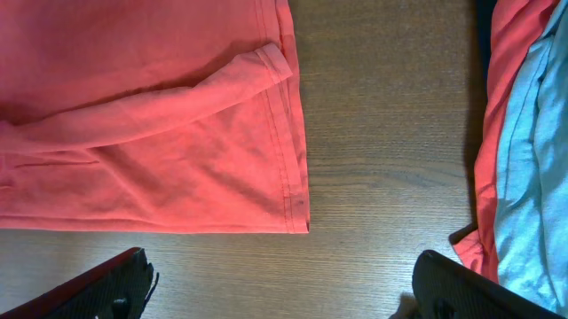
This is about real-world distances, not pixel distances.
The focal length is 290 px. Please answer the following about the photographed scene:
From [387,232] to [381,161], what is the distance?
6.7cm

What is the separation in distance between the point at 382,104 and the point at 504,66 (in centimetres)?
8.9

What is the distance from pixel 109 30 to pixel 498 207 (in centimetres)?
39.3

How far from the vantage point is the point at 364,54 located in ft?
0.828

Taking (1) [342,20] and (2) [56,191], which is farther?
(2) [56,191]

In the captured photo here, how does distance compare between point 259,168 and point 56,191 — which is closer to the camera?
point 259,168

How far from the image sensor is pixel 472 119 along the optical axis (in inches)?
9.59

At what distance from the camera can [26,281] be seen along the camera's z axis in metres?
0.345

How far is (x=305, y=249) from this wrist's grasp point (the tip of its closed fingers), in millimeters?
197

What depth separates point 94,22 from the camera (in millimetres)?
291

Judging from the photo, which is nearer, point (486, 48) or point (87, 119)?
point (486, 48)

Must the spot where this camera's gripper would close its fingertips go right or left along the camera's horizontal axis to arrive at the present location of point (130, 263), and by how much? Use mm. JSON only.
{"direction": "left", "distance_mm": 44}

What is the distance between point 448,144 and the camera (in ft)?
0.818

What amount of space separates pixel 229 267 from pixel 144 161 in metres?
0.139

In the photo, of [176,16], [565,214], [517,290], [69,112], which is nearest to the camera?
[565,214]

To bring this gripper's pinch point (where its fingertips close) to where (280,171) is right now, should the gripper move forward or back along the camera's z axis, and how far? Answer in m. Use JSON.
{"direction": "forward", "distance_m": 0.174}

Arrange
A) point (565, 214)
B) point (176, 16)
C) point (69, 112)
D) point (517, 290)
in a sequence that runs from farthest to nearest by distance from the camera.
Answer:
point (69, 112) → point (176, 16) → point (517, 290) → point (565, 214)

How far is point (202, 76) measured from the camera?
0.901 feet

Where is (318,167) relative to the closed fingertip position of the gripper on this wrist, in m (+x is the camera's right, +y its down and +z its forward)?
(0.035, -0.027, 0.176)

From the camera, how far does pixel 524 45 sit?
20.2cm

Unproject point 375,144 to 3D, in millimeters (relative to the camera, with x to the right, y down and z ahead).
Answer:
(85, -13, 260)

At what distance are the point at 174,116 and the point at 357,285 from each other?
23.9 centimetres

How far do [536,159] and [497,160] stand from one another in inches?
0.94

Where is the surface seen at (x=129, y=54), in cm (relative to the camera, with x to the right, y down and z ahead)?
(-15.3, -10.5, 28.8)

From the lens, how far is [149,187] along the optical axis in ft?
0.949

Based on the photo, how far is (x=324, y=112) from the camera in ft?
0.866

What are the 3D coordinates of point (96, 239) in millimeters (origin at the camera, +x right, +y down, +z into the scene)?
(-209, 91, 322)
